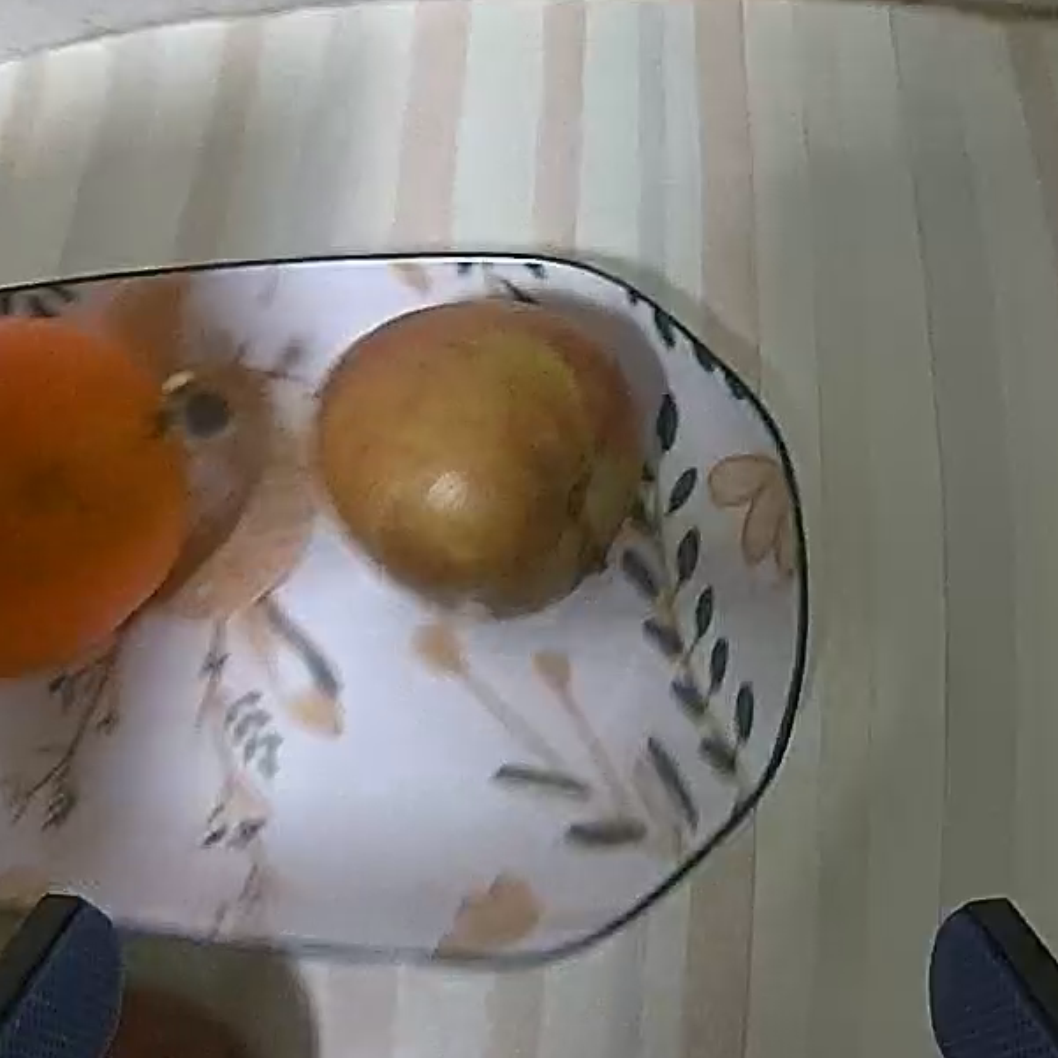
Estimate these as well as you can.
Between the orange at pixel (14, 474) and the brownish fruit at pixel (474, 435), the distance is 9.0 cm.
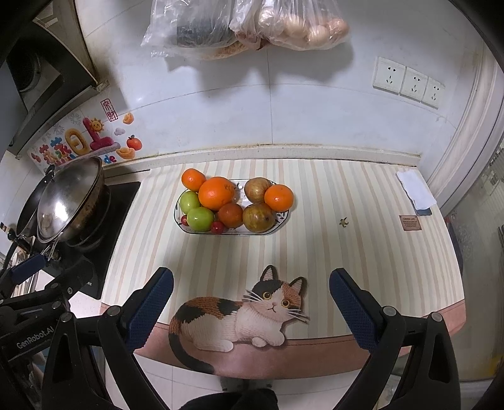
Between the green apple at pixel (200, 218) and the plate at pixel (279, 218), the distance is 17.3 cm.
